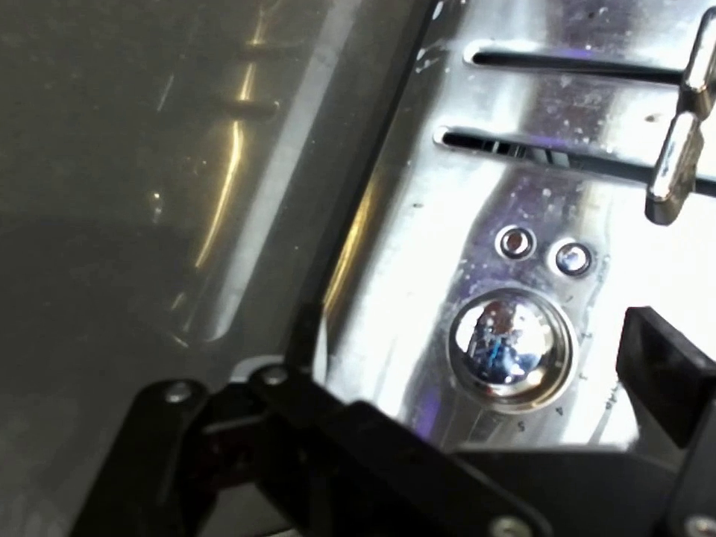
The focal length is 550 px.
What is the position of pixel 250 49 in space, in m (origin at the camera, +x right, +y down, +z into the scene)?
(-0.038, -0.079, 0.198)

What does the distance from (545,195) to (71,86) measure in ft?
0.50

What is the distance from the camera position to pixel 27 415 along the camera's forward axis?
171mm

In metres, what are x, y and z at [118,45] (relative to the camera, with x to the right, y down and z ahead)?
(-0.070, -0.065, 0.163)

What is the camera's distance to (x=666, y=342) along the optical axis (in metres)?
0.13

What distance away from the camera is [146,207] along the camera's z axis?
183mm

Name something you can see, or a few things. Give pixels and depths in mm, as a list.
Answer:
- shiny circular knob [509, 347]: 174 mm

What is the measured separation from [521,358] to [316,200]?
11.6cm

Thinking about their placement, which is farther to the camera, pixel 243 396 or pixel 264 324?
pixel 264 324

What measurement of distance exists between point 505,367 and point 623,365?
34 millimetres

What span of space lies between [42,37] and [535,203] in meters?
0.16

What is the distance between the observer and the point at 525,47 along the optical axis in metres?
0.21

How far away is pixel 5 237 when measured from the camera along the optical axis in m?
0.15

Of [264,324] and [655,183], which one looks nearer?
[655,183]

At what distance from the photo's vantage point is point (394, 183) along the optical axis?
0.22 m

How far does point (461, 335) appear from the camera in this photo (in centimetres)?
18.4

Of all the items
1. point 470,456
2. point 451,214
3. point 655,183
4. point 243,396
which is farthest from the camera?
point 451,214

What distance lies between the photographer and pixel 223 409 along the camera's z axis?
0.371 feet
